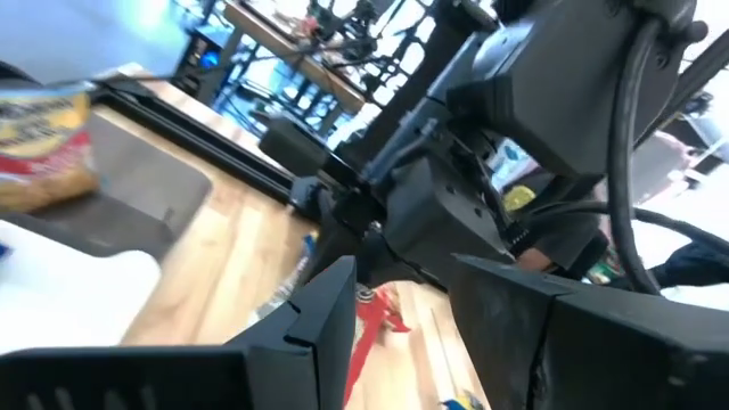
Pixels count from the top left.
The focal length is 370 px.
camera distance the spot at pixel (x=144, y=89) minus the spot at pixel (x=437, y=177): 398 millimetres
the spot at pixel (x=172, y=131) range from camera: 560 millimetres
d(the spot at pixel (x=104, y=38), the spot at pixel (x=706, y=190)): 4627 millimetres
